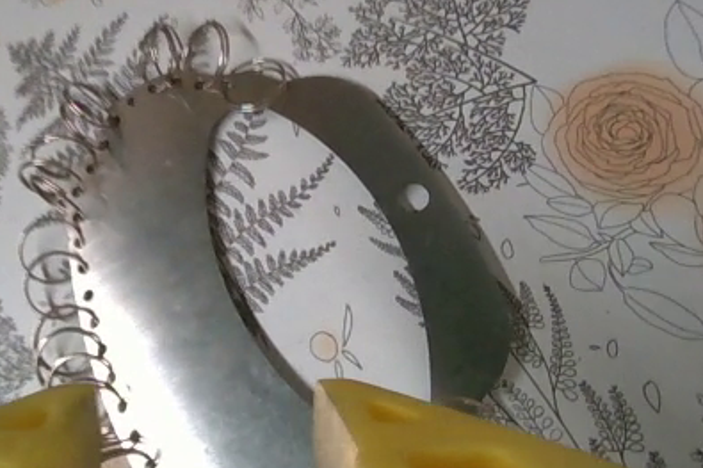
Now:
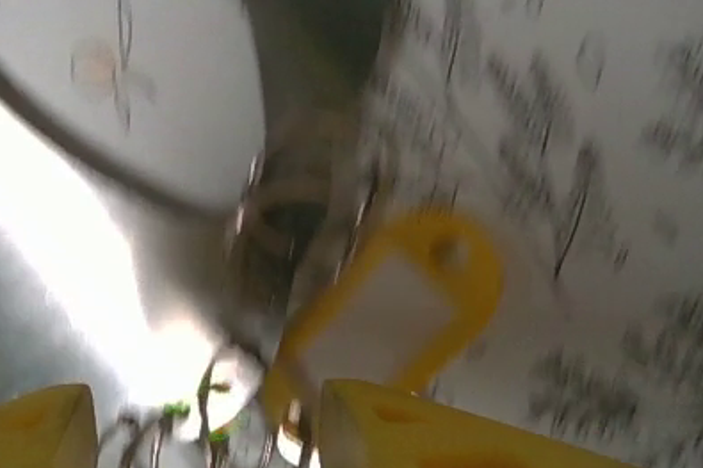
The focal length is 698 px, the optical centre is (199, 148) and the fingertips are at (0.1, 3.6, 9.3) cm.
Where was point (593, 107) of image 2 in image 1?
[656, 427]
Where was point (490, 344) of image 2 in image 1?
out of view
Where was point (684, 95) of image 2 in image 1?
out of view
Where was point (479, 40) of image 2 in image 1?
[574, 370]
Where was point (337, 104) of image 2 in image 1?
[477, 394]
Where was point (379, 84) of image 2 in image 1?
[506, 387]
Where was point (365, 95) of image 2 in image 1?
[496, 392]
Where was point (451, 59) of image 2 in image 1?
[555, 380]
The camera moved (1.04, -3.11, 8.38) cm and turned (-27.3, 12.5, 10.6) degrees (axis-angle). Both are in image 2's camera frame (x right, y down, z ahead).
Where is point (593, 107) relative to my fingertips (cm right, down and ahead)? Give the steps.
In image 1: (656, 427)
Lens distortion: small
Corrected for the turn = (656, 427) rotated by (27.3, -12.5, -10.6) degrees = (456, 9)
Disparity in x = 456 − 593 = -137 px
Pixels from centre = 456 − 199 = 257 px
Depth = (focal length × move right − pixels from centre × move ahead) / disparity = (698 × 1.04 − 257 × 8.38) / (-137) = (725.92 − 2153.66) / (-137) = -1427.74 / (-137) = 10.4 cm
Right of the camera = (x − centre x) × depth / focal length = (593 − 199) × 10.4 / 698 = 5.9 cm
Down from the camera = (y − centre y) × depth / focal length = (107 − 148) × 10.4 / 698 = -0.6 cm
Offset = (right, down, depth) − fingertips = (5.9, -0.6, 10.4) − (0.1, 3.6, 9.3) = (5.8, -4.2, 1.1) cm
If I closed now, would that point be between the fingertips? no
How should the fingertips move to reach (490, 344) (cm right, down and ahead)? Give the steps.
In image 1: out of view, so can't triangulate
Depth by eye ≈ 11.7 cm
Right of the camera = (x − centre x) × depth / focal length = (490 − 199) × 11.7 / 698 = 4.9 cm
Down from the camera = (y − centre y) × depth / focal length = (344 − 148) × 11.7 / 698 = 3.3 cm
Offset = (right, down, depth) − fingertips = (4.9, 3.3, 11.7) − (0.1, 3.6, 9.3) = (4.8, -0.3, 2.4) cm
If I closed now, would that point be between the fingertips? no
